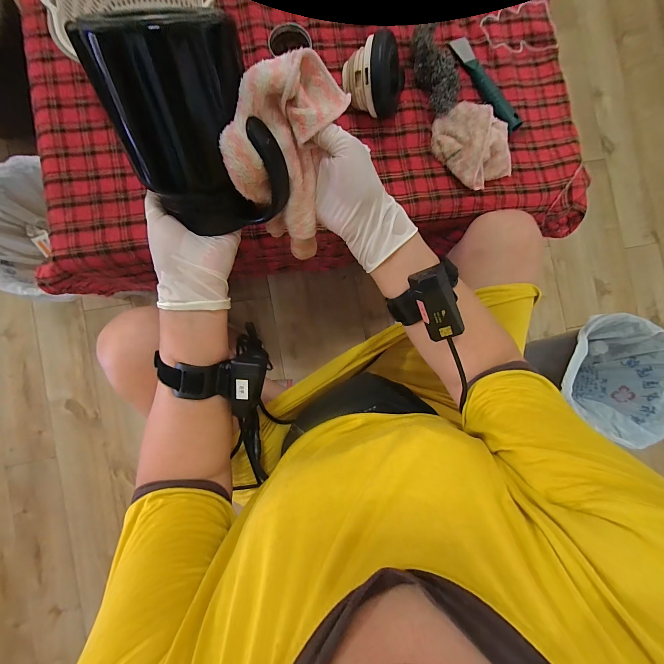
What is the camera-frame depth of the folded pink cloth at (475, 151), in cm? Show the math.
Edge pixels: (471, 101), (471, 189)
True size parallel to the image plane ≈ 12.6 cm
Size in the image = 189 - 101 = 88 px
Focal length ≈ 300 px
Distance from the camera = focal length · true size / size in the image = 300 · 12.6 / 88 = 43.0 cm
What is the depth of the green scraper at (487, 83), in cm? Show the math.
Edge pixels: (454, 39), (516, 130)
True size parallel to the image plane ≈ 16.4 cm
Size in the image = √((516 - 454)² + (130 - 39)²) = 110 px
Distance from the camera = focal length · true size / size in the image = 300 · 16.4 / 110 = 44.7 cm
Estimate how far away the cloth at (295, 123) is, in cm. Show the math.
Edge pixels: (309, 47), (268, 232)
True size parallel to the image plane ≈ 18.1 cm
Size in the image = √((309 - 268)² + (232 - 47)²) = 189 px
Distance from the camera = focal length · true size / size in the image = 300 · 18.1 / 189 = 28.7 cm
